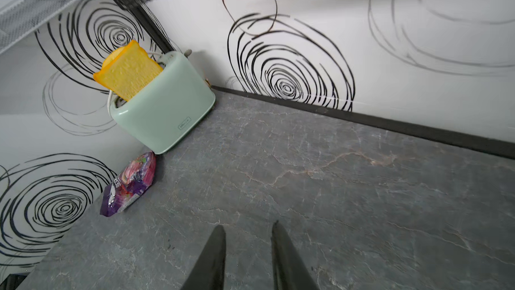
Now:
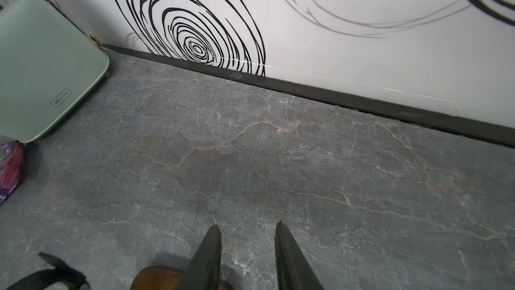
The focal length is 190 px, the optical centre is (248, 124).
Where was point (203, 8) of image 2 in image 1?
[301, 57]
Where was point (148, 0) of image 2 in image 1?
[254, 53]
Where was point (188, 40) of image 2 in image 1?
[280, 81]
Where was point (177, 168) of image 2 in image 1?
[272, 187]
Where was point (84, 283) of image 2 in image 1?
hidden
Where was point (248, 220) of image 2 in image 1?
[344, 244]
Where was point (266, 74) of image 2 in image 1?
[353, 110]
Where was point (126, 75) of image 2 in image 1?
[226, 108]
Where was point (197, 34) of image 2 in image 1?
[290, 76]
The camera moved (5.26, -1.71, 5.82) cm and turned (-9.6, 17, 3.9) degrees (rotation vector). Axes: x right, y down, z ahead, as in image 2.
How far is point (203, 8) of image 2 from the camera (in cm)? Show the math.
Match in image 1: (301, 57)
Lens distortion: small, but non-square pixels can throw off triangulation
Depth by eye ~ 29.5 cm
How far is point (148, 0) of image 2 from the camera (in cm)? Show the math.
Match in image 1: (254, 53)
Lens distortion: small, but non-square pixels can throw off triangulation
Depth by eye ~ 33.1 cm
